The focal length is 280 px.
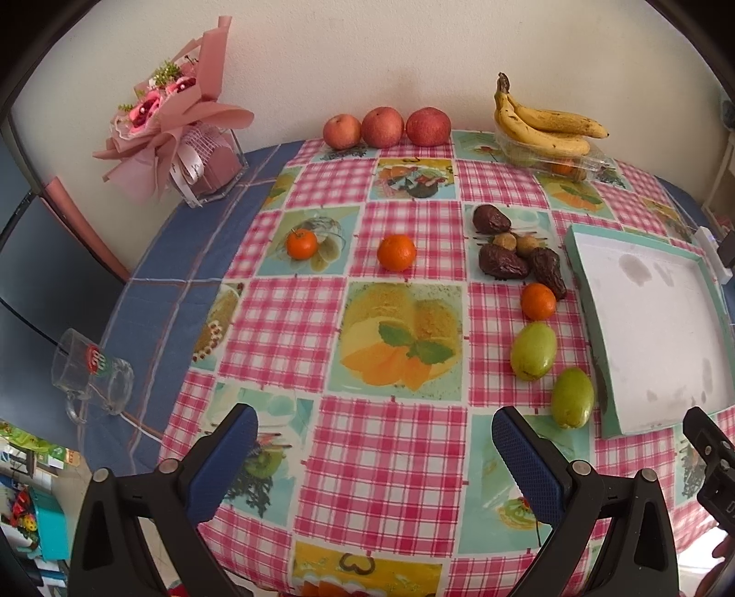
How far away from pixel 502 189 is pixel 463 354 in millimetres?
246

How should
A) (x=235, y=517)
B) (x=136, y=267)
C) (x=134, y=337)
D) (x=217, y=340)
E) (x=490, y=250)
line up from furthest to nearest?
1. (x=136, y=267)
2. (x=134, y=337)
3. (x=217, y=340)
4. (x=490, y=250)
5. (x=235, y=517)

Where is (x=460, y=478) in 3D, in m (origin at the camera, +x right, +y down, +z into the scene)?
(0.068, 0.118, 0.184)

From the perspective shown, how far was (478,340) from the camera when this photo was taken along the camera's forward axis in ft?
0.786

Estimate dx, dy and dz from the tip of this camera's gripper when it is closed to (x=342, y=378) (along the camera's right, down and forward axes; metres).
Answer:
(-0.026, 0.013, 0.112)

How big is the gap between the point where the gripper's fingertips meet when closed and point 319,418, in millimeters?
116

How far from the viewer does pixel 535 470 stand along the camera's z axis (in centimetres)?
6.8

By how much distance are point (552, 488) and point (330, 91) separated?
622 millimetres

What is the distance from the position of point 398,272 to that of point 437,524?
0.777 ft

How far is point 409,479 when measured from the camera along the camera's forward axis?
7.50 inches

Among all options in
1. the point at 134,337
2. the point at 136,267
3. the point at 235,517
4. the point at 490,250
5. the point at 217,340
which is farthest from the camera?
the point at 136,267

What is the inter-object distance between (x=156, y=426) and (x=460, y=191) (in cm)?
48.0

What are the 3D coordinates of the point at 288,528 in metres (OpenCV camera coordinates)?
(-0.067, 0.164, 0.175)

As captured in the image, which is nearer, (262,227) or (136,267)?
(262,227)

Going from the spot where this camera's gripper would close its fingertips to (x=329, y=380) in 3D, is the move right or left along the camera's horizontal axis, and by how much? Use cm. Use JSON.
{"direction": "left", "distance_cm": 3.8}

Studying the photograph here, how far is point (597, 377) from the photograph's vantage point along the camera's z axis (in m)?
0.196

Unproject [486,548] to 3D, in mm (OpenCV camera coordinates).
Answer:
(87, 171, 151)

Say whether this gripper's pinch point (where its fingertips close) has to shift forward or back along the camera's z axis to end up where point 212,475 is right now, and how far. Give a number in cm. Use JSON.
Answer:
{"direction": "back", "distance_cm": 6.3}

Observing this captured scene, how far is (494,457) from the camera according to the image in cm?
18.8

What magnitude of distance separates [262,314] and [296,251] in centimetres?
8.0

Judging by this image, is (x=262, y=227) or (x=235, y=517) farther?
(x=262, y=227)

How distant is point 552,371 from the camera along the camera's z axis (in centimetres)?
21.2

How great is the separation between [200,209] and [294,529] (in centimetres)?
54.0

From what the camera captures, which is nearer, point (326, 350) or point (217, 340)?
point (326, 350)

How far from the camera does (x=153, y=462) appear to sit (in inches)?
8.55

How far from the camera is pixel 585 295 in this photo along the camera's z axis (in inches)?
8.76

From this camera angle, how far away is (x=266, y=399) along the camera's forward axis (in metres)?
0.242
